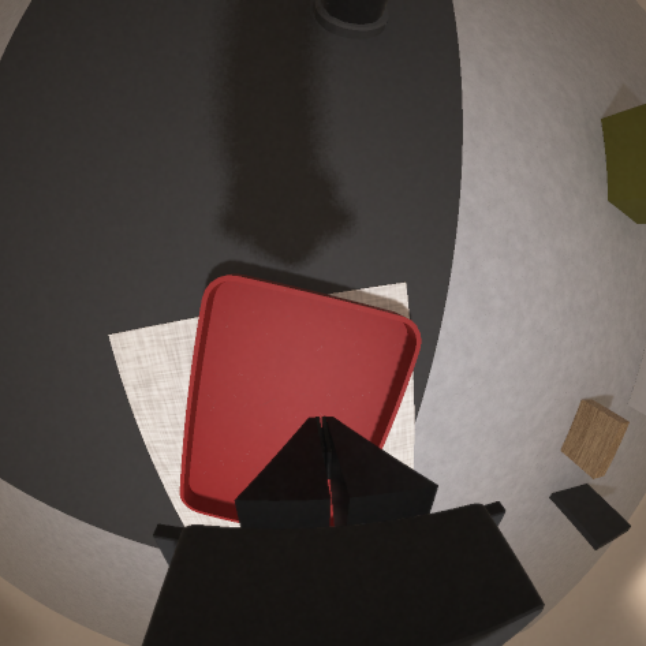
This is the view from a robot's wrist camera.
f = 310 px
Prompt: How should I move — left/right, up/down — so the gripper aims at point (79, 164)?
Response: Go 27.8 cm to the left and 21.2 cm up.

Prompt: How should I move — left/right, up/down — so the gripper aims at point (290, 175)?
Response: Go 1.7 cm to the left and 16.5 cm up.

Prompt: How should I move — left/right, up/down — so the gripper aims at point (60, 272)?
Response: Go 30.8 cm to the left and 7.7 cm up.

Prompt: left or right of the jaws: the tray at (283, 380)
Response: Hmm, left.

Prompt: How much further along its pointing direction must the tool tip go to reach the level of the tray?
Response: The tray is 17.5 cm ahead.

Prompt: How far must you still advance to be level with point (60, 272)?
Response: It's 18.4 cm.

